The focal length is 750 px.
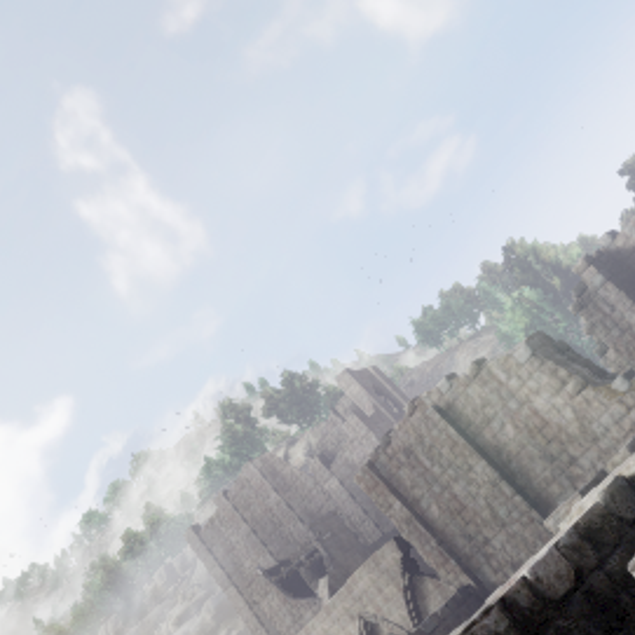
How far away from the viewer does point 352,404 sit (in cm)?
7153

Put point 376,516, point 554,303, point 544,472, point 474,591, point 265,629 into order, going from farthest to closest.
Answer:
1. point 554,303
2. point 265,629
3. point 376,516
4. point 474,591
5. point 544,472

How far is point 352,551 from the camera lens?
55604 mm

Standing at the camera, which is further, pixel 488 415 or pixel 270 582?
pixel 270 582

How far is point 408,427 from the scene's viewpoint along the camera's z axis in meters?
33.5

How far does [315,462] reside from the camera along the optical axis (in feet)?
205

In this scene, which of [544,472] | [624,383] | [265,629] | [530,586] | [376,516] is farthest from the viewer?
[265,629]

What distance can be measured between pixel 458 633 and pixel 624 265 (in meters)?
30.7

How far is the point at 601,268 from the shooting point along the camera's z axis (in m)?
35.5

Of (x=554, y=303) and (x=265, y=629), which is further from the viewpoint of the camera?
(x=554, y=303)

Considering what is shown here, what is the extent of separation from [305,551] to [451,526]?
23875 millimetres

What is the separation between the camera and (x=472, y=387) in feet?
101

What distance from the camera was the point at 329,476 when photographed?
6186 cm

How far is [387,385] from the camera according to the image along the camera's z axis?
69419mm

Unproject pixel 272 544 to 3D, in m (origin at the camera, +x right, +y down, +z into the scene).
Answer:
(-4.22, 18.53, 64.97)

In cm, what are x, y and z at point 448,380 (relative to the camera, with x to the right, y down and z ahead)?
(487, 232, 3143)

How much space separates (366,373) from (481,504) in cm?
3706

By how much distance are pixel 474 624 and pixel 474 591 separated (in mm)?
27370

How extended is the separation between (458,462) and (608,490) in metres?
22.1

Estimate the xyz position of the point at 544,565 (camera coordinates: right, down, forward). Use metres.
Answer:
(2.29, 2.56, 8.85)

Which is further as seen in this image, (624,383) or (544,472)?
(544,472)

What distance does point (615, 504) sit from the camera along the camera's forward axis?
10.0 m

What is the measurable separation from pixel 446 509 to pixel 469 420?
4.49m
